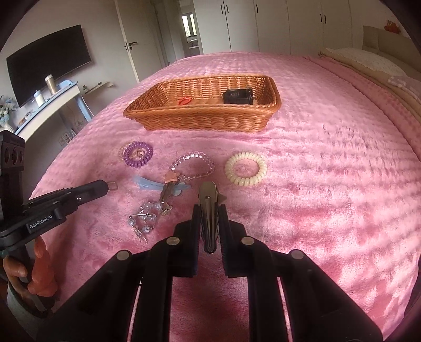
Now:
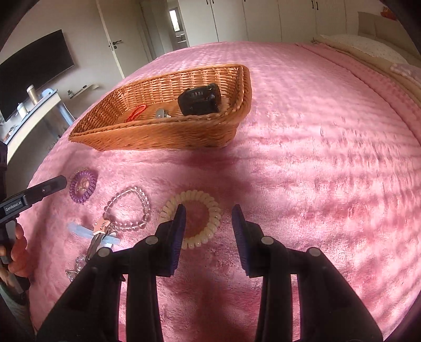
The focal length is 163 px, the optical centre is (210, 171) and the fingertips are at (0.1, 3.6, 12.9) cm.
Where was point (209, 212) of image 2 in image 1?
[259, 166]
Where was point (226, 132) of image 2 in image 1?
[264, 120]
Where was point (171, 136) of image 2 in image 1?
[225, 119]
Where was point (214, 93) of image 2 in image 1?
[252, 94]
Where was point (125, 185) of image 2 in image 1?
[187, 152]
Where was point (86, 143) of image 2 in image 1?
[141, 120]
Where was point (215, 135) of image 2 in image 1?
[257, 120]
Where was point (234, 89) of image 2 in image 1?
[261, 94]
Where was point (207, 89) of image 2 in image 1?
[246, 91]
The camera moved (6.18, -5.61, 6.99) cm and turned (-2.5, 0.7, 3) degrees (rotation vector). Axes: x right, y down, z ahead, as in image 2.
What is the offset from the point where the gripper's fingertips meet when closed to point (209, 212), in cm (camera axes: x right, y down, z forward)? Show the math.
Same point in image 1: (259, 166)
Lens distortion: small
With the camera's turn undone = (259, 166) rotated by (2.5, -0.7, -3) degrees = (256, 156)
Parallax in y = 156 - 212 = -56 px
Pixels from centre = 156 - 171 = -15 px
Depth = (focal length × move down - pixels from centre × move ahead) / parallax = (163 × (-5.61) - (-15) × 6.99) / (-56) = (-914.43 - (-104.85)) / (-56) = -809.58 / (-56) = 14.5 cm
Right of the camera ≈ -0.1 cm
Down from the camera ≈ 3.8 cm
From the fingertips = (right, down, depth) - fingertips = (-0.1, 3.8, 14.5) - (0.1, 3.6, 12.9) = (-0.2, 0.2, 1.6) cm
Would the fingertips close on that exact spot? maybe
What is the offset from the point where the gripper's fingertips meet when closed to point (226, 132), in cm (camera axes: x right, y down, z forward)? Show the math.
Same point in image 1: (264, 120)
Lens distortion: too large to triangulate
Estimated depth ≈ 16.2 cm
Right of the camera = (x - centre x) × depth / focal length = (226 - 210) × 16.2 / 163 = 1.6 cm
Down from the camera = (y - centre y) × depth / focal length = (132 - 171) × 16.2 / 163 = -3.9 cm
From the fingertips = (right, down, depth) - fingertips = (1.6, -3.9, 16.2) - (0.1, 3.6, 12.9) = (1.5, -7.5, 3.3) cm
Would the fingertips close on that exact spot? no
